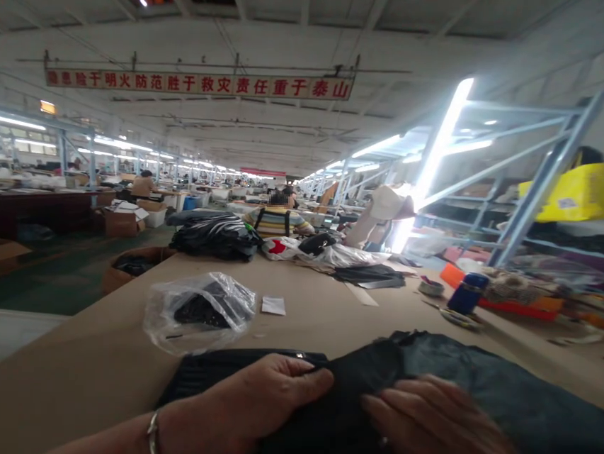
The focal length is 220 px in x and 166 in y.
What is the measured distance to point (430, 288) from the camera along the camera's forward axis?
1136 millimetres

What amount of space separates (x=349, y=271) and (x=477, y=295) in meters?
0.445

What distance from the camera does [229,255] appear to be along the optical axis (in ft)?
3.312

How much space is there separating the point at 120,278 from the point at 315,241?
1.032m

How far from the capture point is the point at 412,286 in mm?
1194

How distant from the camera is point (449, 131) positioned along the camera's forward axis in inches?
52.39

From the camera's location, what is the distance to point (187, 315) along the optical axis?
573 millimetres

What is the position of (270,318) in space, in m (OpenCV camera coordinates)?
(-0.099, 0.356, 0.667)

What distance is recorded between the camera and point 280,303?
0.761 meters

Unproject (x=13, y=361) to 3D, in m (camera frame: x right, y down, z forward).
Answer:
(-0.633, 0.403, 0.371)

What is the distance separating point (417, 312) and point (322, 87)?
7.212m

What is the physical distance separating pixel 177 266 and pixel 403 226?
124.0 cm

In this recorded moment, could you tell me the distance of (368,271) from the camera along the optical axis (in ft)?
4.135

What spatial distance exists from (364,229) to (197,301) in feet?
3.634

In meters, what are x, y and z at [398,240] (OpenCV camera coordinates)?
(0.540, 0.104, 1.511)

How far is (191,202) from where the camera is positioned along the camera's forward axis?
668.4 cm

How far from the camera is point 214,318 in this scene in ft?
1.940
